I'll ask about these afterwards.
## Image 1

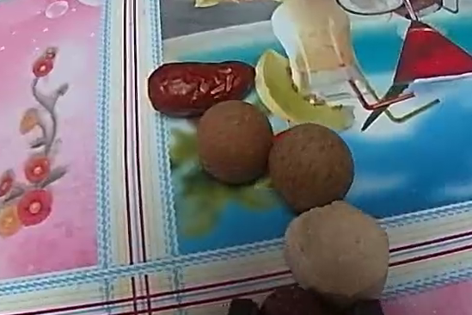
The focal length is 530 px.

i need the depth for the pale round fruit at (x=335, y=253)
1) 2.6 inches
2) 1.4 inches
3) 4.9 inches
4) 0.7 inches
3

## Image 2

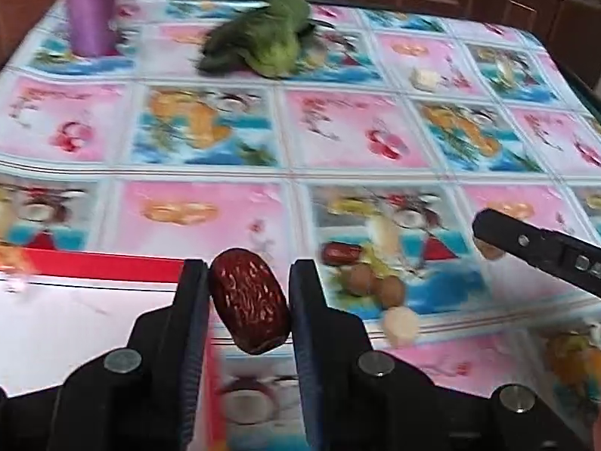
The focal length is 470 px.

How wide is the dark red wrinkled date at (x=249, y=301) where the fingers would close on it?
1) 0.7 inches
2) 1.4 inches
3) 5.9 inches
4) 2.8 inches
1

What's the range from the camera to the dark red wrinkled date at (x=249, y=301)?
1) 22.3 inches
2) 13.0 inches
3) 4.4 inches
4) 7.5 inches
3

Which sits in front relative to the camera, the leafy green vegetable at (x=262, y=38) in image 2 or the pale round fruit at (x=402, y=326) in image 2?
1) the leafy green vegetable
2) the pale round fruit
2

